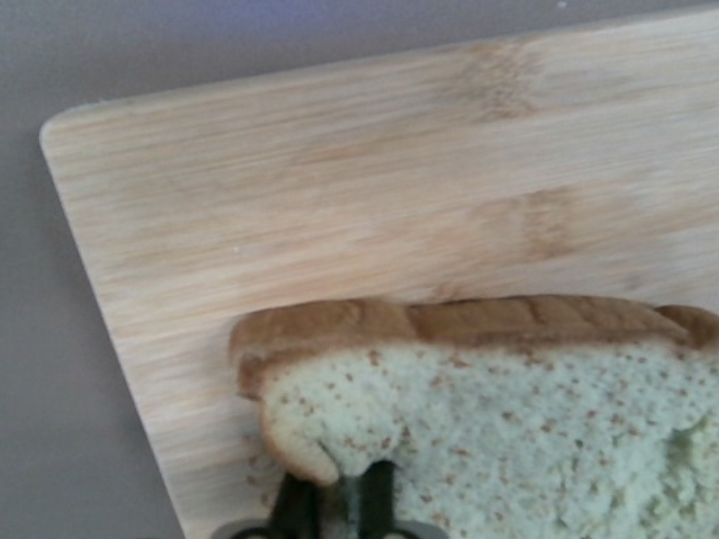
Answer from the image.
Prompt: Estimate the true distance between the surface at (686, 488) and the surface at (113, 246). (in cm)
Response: Roughly 16.1 centimetres in a straight line.

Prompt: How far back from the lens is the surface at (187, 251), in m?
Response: 0.137 metres or so.

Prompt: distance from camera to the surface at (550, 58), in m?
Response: I'd estimate 0.137 metres.

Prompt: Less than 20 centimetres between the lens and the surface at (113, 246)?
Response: yes

